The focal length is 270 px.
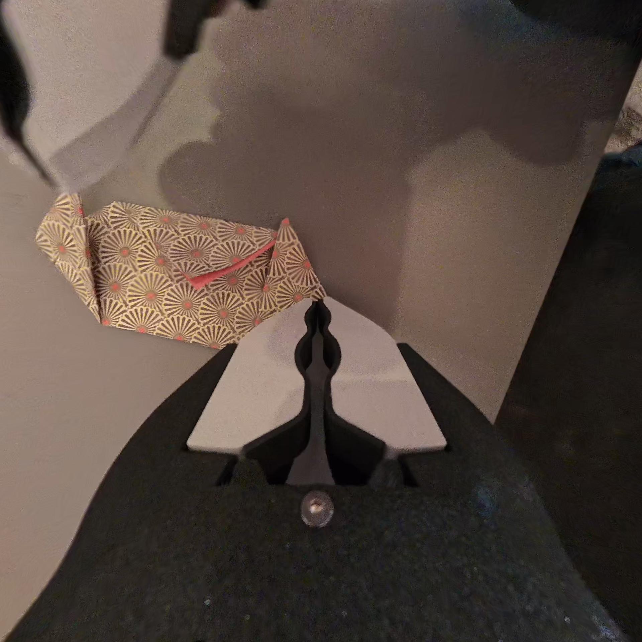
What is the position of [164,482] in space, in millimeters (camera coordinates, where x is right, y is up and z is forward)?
(-33, -34, 56)

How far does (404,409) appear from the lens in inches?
2.82

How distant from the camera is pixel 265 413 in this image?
7.1cm

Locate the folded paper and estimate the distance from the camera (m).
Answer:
(180, 274), 0.136 m

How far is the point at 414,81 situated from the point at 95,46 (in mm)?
162

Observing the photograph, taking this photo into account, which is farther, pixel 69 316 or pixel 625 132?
pixel 625 132

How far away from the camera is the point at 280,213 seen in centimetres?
14.5

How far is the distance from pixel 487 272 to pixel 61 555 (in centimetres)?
27.0

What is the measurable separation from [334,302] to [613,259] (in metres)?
0.165

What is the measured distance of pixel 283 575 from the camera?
0.041 meters

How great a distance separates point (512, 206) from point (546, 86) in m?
0.076

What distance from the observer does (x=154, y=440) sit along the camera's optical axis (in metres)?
0.064

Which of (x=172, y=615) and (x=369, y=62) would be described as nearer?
(x=172, y=615)

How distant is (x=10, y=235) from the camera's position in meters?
0.130

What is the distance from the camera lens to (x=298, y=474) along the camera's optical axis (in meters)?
0.147

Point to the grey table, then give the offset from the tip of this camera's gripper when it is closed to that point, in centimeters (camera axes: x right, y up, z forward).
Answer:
(347,121), offset (1.6, 10.0, 0.5)

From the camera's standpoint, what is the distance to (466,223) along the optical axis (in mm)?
157

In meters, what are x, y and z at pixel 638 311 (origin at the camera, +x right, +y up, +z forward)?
(0.169, 0.005, 0.143)
